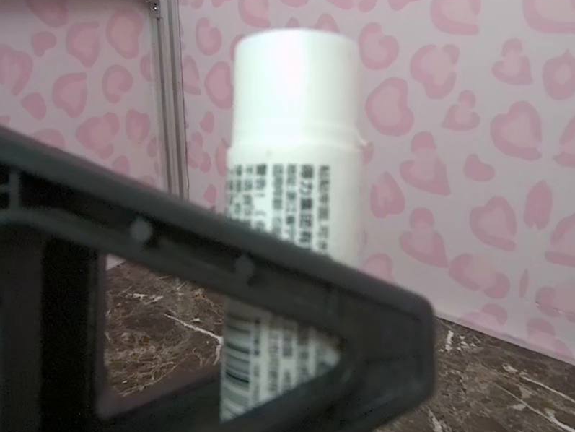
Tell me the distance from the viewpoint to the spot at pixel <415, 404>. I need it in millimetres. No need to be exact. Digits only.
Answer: 76
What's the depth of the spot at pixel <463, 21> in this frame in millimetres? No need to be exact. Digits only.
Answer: 562
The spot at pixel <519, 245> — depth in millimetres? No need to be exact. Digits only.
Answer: 600
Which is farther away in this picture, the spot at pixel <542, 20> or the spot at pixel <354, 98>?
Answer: spot at pixel <542, 20>
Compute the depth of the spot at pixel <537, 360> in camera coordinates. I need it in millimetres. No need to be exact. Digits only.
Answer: 571
